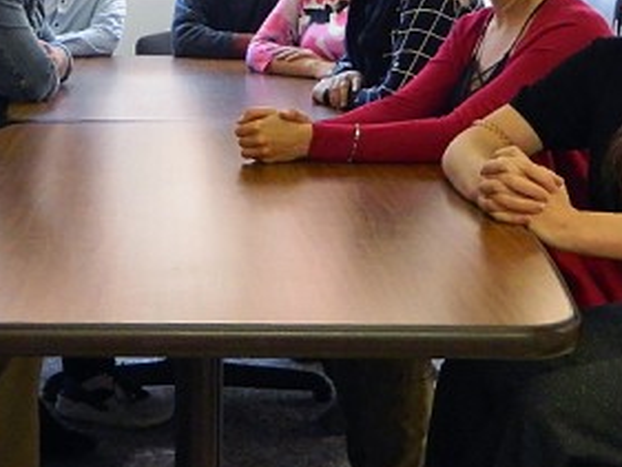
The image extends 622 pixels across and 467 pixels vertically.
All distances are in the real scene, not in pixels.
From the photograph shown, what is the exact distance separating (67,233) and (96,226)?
45mm

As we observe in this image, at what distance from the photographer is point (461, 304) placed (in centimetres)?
122

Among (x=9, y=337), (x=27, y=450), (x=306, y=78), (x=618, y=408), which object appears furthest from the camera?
(x=306, y=78)

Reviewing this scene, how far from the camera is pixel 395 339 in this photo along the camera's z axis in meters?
1.14

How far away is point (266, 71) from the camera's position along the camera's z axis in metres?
3.61

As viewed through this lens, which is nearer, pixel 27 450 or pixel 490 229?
pixel 490 229

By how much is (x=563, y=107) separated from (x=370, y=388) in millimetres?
558

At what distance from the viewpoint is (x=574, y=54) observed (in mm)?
1921

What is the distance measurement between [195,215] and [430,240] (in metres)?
0.29

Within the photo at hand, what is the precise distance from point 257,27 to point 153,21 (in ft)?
4.42

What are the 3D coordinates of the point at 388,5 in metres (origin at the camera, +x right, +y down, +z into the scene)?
(0.17, -0.49, 2.82)

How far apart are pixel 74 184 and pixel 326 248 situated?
508mm

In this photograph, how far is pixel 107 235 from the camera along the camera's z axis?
146cm

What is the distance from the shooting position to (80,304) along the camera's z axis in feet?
3.88

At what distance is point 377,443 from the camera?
2.14 m

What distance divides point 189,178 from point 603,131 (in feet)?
1.88

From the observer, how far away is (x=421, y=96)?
2325mm

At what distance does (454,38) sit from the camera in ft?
7.66

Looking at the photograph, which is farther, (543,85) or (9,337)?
(543,85)

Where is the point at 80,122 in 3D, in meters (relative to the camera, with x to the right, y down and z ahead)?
(-0.45, -0.22, 2.52)

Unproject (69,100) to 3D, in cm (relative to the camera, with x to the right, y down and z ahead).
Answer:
(-54, -30, 291)

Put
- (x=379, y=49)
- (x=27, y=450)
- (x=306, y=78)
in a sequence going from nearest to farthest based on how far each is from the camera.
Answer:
(x=27, y=450), (x=379, y=49), (x=306, y=78)

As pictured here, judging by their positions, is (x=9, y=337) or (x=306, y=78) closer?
(x=9, y=337)
